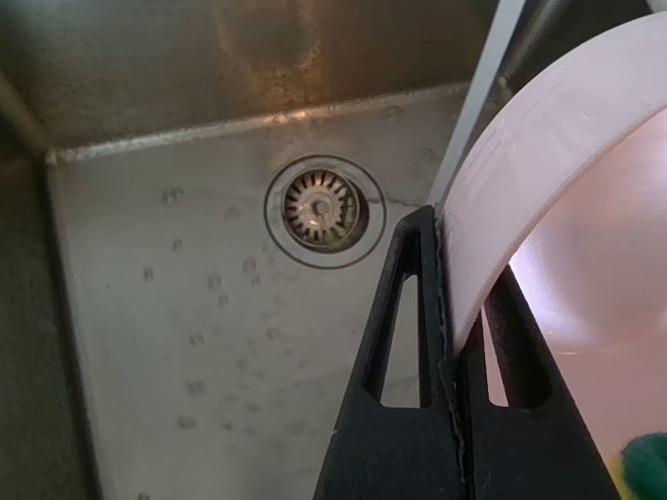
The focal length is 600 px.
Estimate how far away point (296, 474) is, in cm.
49.0
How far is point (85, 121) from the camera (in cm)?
52.0
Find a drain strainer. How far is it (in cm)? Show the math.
Position in the image: (324, 198)
Opposite edges: (265, 212), (385, 212)
Apparent size = 385 − 265 = 120 px
True size ≈ 11.6 cm
Distance = focal length × true size ÷ apparent size = 600 × 11.6 ÷ 120 = 58.0 cm
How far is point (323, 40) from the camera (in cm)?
51.3
